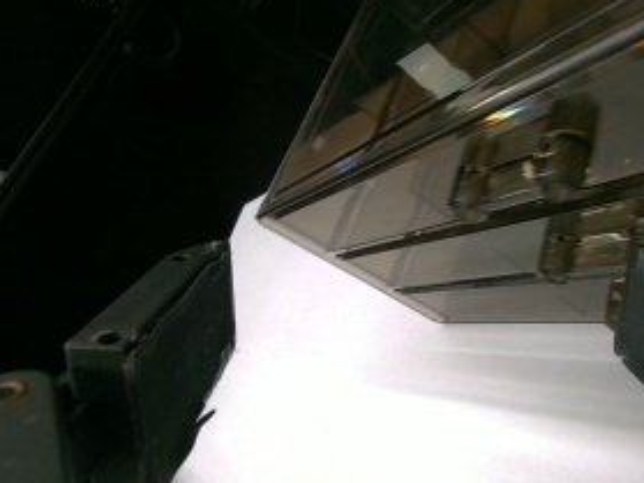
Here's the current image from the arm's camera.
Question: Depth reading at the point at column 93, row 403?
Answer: around 0.068 meters

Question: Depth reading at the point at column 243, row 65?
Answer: around 1.309 meters

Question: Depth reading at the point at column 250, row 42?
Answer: around 1.274 meters

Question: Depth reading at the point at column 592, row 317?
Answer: around 0.162 meters

